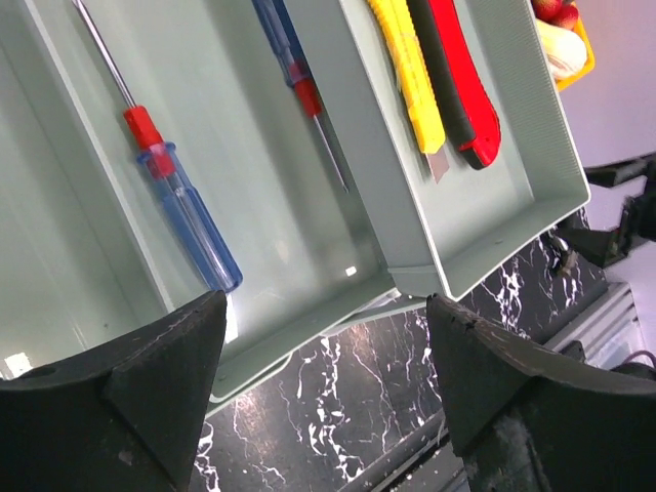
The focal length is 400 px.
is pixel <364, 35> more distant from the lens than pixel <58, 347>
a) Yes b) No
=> b)
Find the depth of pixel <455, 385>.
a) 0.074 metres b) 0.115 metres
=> b)
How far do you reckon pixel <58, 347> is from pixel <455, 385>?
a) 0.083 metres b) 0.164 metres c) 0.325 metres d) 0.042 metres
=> c)
